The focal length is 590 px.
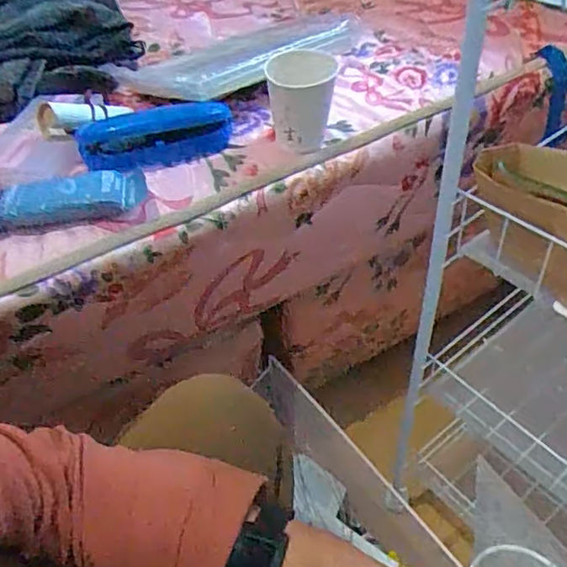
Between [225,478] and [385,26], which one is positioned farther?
[385,26]

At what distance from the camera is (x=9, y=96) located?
2.347 ft

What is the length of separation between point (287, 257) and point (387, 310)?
1.038 feet

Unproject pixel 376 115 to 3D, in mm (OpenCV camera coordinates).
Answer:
(104, -187, 652)

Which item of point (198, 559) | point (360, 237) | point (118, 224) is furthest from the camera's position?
point (360, 237)

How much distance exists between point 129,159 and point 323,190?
20.1 cm

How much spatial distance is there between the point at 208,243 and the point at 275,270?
0.320 feet

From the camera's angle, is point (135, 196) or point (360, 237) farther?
point (360, 237)

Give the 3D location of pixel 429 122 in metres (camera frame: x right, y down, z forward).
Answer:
(0.161, -0.178, 0.645)

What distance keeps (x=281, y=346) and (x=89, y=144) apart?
1.271 feet

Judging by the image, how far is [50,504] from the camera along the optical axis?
1.235ft

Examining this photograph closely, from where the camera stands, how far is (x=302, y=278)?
66.5cm

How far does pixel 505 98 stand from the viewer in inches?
27.44

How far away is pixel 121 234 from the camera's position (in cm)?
53.6

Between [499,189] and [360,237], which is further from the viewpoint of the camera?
[360,237]

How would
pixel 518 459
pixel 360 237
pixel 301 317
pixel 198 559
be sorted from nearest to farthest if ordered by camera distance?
pixel 198 559, pixel 518 459, pixel 360 237, pixel 301 317

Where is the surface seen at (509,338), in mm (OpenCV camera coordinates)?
(271, 66, 702)

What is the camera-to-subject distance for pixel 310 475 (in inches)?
32.14

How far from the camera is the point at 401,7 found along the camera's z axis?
880 mm

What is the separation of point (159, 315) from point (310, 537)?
0.289 metres

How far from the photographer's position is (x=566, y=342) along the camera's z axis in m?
0.679

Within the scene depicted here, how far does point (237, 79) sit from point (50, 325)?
314 mm

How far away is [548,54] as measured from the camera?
713 mm
